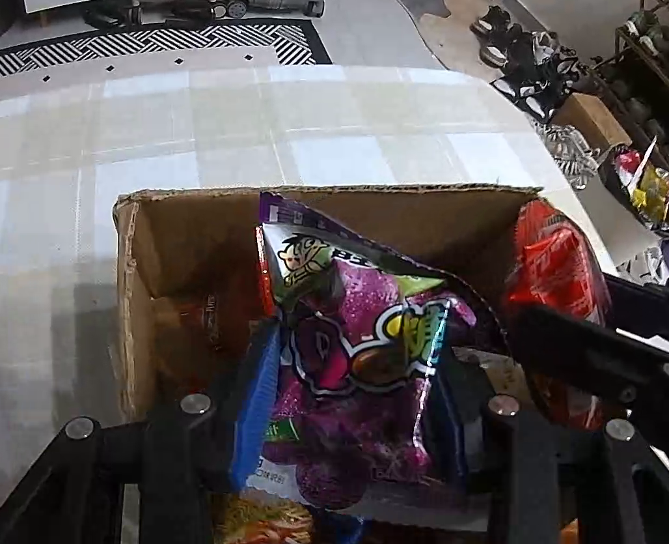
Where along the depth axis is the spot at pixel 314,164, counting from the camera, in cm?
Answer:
28.6 cm
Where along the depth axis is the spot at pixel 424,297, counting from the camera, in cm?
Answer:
10.6 cm
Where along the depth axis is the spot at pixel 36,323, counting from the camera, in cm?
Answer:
18.7 cm
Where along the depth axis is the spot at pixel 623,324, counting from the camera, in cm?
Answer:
12.7 cm
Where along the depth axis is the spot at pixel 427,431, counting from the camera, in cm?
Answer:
9.1 cm
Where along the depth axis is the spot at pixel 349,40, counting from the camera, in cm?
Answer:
116.2 cm
